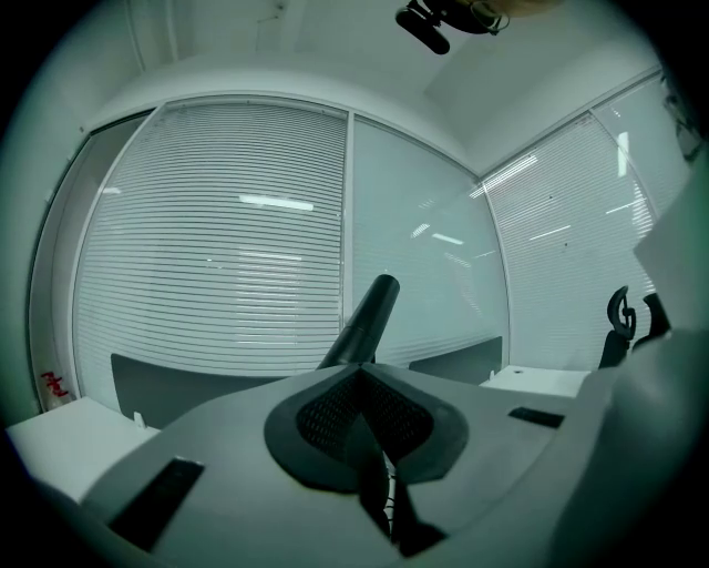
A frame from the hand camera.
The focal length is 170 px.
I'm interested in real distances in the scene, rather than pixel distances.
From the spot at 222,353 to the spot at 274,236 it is 417 mm.
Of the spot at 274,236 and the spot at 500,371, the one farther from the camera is the spot at 500,371.
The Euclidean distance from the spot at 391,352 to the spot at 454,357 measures 335 mm.
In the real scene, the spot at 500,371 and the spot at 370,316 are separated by 1237 mm, point to point.
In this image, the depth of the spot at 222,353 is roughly 414 mm.
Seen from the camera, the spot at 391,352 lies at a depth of 615 mm.
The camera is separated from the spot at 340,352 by 159 mm.
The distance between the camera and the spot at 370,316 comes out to 197 mm.
